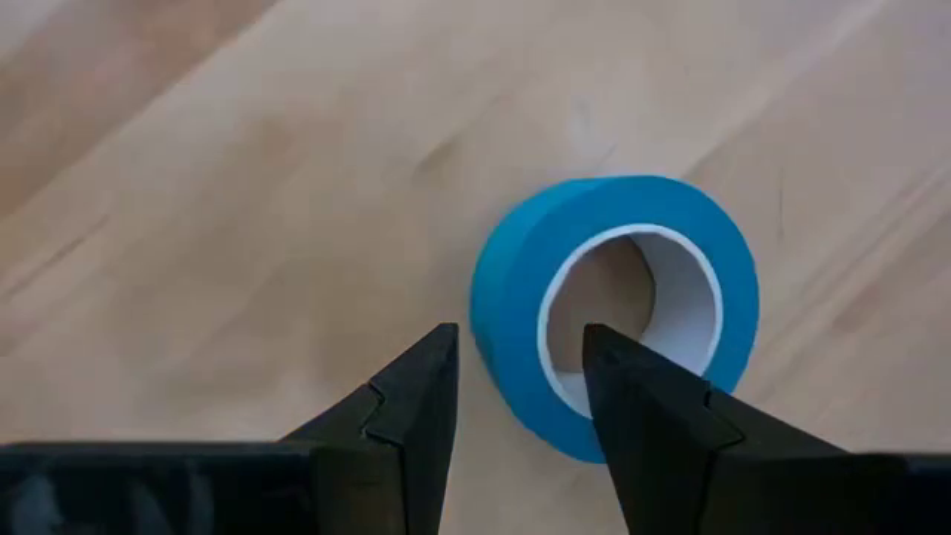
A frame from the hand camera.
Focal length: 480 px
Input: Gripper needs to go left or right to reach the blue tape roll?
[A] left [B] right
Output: B
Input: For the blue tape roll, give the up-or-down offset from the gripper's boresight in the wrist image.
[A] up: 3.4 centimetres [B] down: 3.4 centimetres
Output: A
